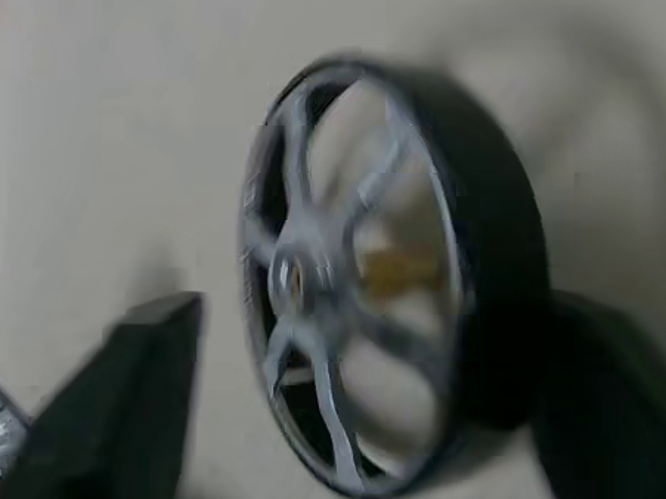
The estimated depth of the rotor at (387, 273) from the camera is 10.9 cm.
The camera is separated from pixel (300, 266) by 11.1 cm.
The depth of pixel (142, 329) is 8.0 cm.
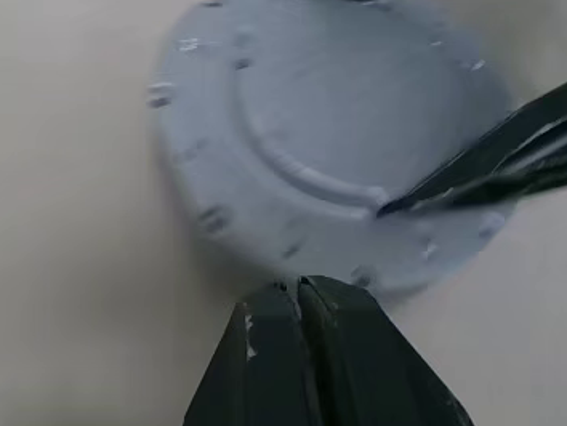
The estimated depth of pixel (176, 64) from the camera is 13.9 cm.
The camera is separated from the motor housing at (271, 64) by 14.3 cm.
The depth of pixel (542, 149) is 11.9 cm.
